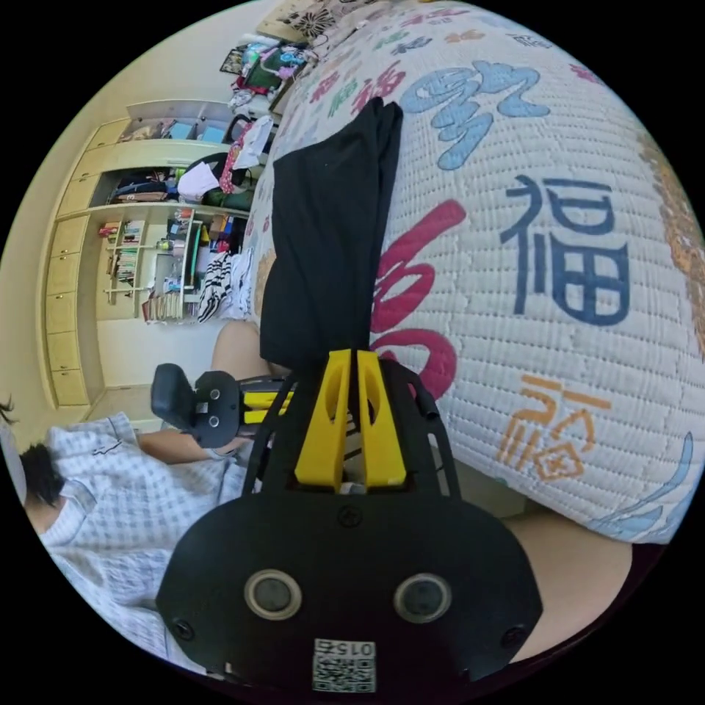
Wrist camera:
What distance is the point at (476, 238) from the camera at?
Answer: 10.3 cm.
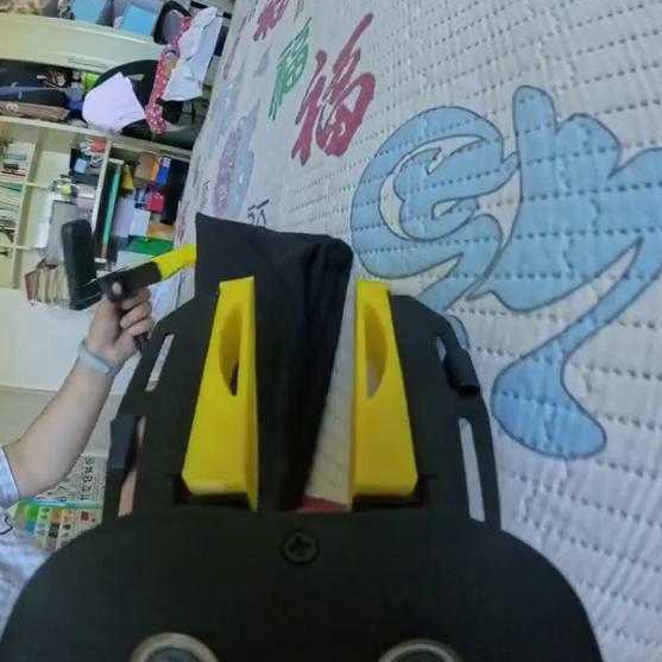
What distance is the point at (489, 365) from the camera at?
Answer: 11.6 cm.
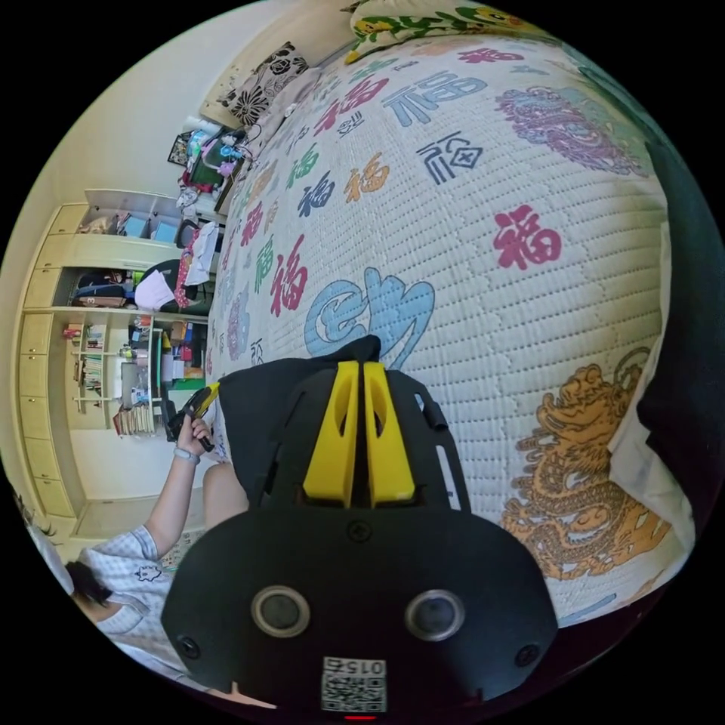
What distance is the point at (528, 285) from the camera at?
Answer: 10.3 cm.
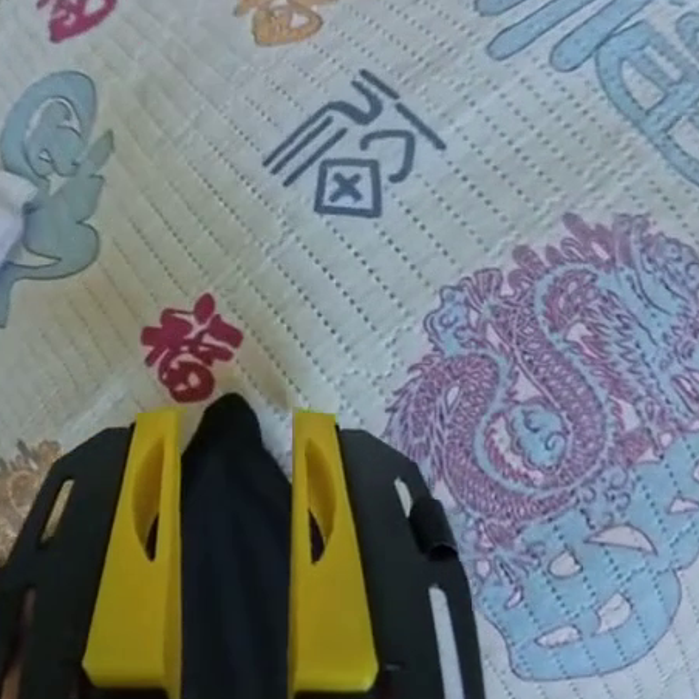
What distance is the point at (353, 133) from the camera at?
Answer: 18.5 cm.
